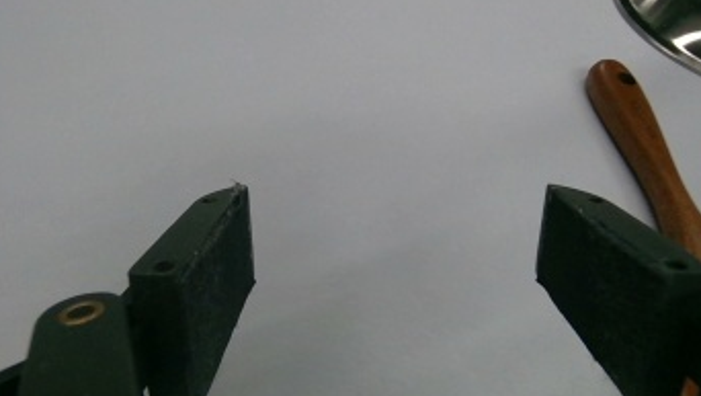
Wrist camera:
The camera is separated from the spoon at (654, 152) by 19.2cm.
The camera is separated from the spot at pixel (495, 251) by 16.9cm.
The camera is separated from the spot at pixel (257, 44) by 22.1cm.
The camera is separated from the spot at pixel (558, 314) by 15.7cm.
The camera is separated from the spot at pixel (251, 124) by 19.1cm.
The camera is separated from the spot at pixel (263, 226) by 16.4cm.
